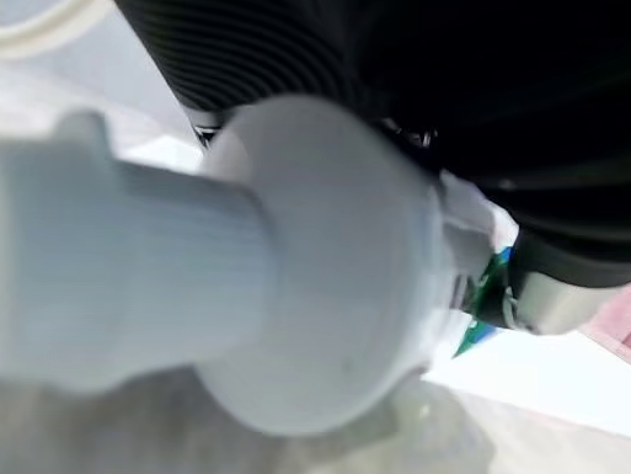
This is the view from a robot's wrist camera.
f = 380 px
<question>I'm checking: the spot at pixel (471, 469) further than 2.3 inches from the camera?</question>
<answer>yes</answer>
<question>I'm checking: the spot at pixel (332, 158) further than 1.7 inches from the camera?</question>
<answer>yes</answer>
<question>I'm checking: the spot at pixel (306, 365) further than 6 inches from the camera?</question>
<answer>no</answer>
<question>I'm checking: the spot at pixel (515, 289) further than 6 inches from the camera?</question>
<answer>no</answer>
<question>I'm checking: the spot at pixel (492, 448) further than 2 inches from the camera?</question>
<answer>yes</answer>
<question>I'm checking: the spot at pixel (241, 425) further than 3 inches from the camera?</question>
<answer>yes</answer>
<question>If you stretched a string from the spot at pixel (332, 158) straight to the spot at pixel (492, 448), how long would it be, in inches?</question>
<answer>about 5.0 inches</answer>
<question>Estimate how far from the lens the spot at pixel (9, 153) is. Report lengths in inches.</question>
<answer>about 2.1 inches</answer>
